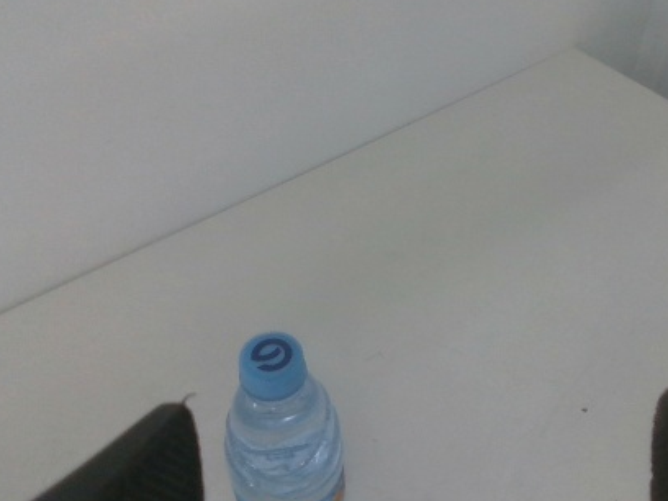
Input: Could you estimate how far the bottle is from the camera, in centimetres? Just the number.
Output: 37.1
Input: Give an estimate of the distance between the blue cap at pixel [272, 352] and the bottle at pixel [282, 423]. [centimetres] Just the number.
Output: 4.0
Input: Would you say the blue cap is wider than 5.6 centimeters? Return a boolean.
Output: false
Input: What's the depth of the blue cap in this frame, in centimetres? Just the number.
Output: 35.5
